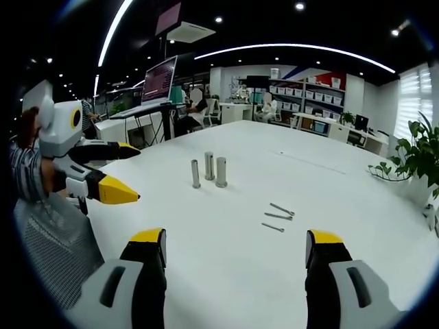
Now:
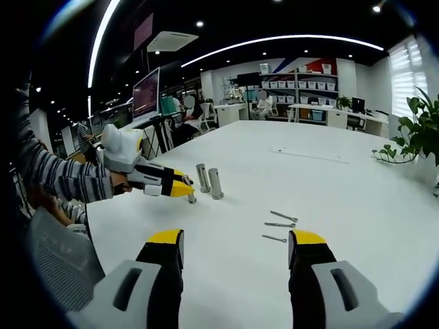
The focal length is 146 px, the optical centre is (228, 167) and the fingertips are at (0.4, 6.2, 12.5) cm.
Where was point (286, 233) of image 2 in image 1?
[284, 224]
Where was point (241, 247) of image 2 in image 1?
[242, 232]
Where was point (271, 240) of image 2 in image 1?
[270, 228]
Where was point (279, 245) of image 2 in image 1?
[277, 233]
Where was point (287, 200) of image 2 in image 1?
[286, 196]
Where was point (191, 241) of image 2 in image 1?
[193, 222]
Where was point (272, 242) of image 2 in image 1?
[270, 231]
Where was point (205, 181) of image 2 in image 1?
[211, 169]
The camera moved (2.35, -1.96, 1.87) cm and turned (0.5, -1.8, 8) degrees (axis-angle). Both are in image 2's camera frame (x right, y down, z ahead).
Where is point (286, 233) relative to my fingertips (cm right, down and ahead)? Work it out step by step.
In image 1: (284, 224)
Lens distortion: too large to triangulate
Estimated depth ~ 20.2 cm
Right of the camera ~ 9.3 cm
Down from the camera ~ 10.6 cm
From the fingertips = (right, down, depth) - fingertips = (9.3, 10.6, 20.2) - (0.4, 6.2, 12.5) = (8.9, 4.4, 7.7) cm
Is that point where the fingertips would close? no
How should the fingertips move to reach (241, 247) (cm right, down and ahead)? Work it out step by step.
In image 1: (242, 232)
Lens distortion: too large to triangulate
Estimated depth ~ 19.2 cm
Right of the camera ~ 2.0 cm
Down from the camera ~ 12.0 cm
From the fingertips = (right, down, depth) - fingertips = (2.0, 12.0, 19.2) - (0.4, 6.2, 12.5) = (1.6, 5.8, 6.7) cm
Is that point where the fingertips would close? no
